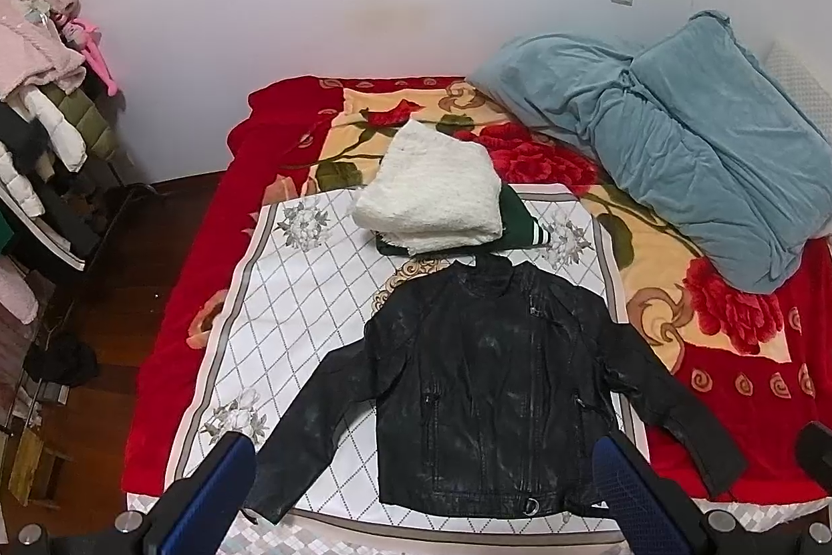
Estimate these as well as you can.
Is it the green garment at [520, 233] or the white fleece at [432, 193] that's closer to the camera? The white fleece.
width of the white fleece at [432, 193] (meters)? Roughly 0.274 meters.
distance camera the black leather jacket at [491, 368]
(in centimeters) Roughly 72.3 centimeters.
